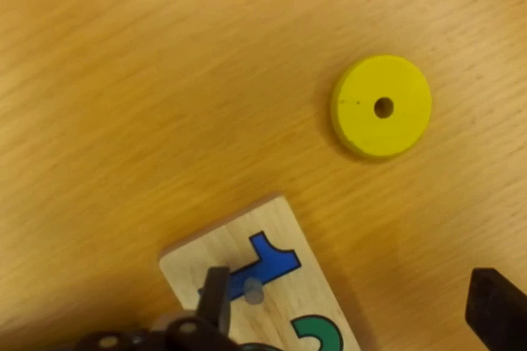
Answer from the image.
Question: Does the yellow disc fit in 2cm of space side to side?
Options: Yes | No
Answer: No

